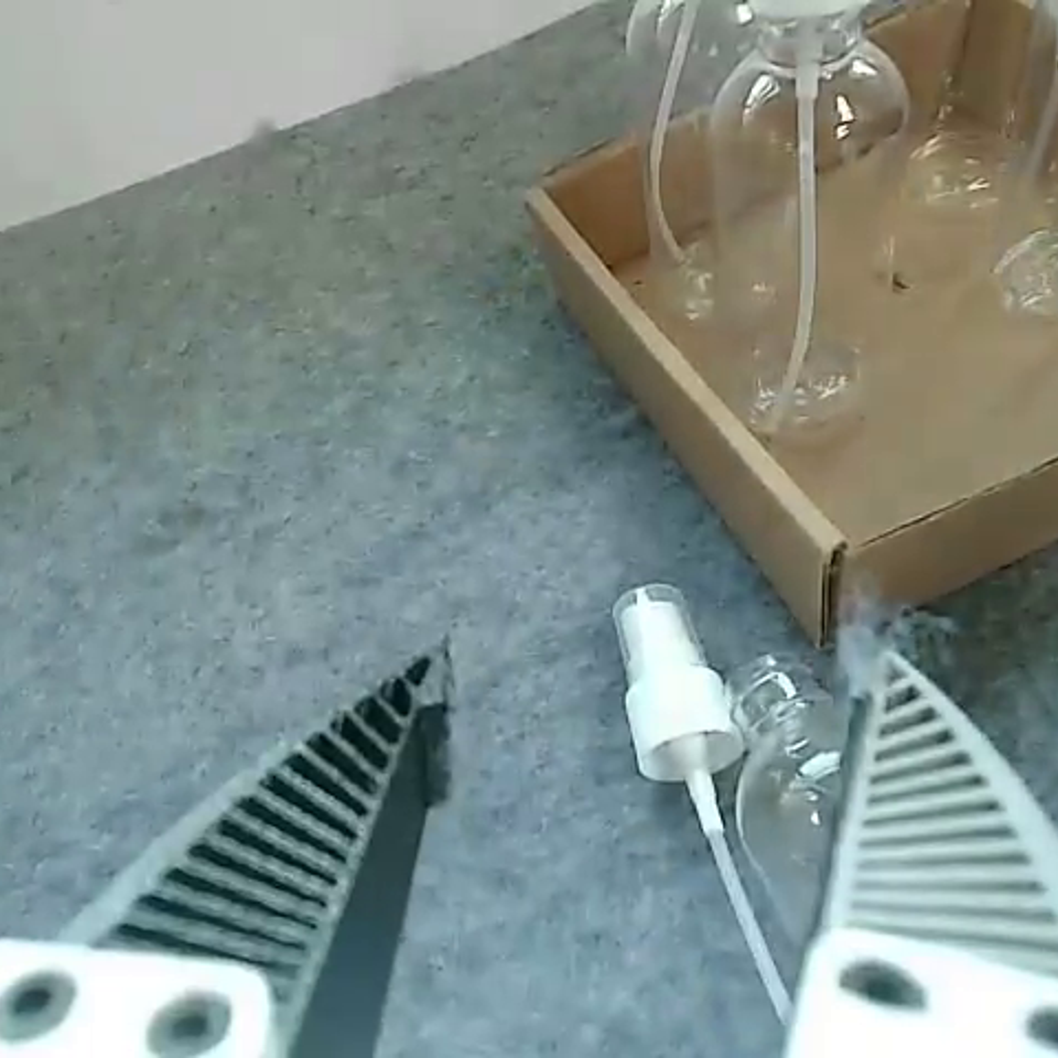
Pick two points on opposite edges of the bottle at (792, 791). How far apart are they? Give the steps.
True size ≈ 6.1 cm
Edges: (786, 659), (800, 941)
Size in pixels = √((800 − 786)² + (941 − 659)²) = 282 px
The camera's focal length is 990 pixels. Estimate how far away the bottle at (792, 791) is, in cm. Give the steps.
Depth = focal length × true size ÷ size in pixels = 990 × 6.1 ÷ 282 = 21.4 cm
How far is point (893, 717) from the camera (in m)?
0.107
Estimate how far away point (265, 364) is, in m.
0.339
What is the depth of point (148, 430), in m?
0.334
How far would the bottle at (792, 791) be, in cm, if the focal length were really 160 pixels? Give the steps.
Depth = focal length × true size ÷ size in pixels = 160 × 6.1 ÷ 282 = 3.5 cm
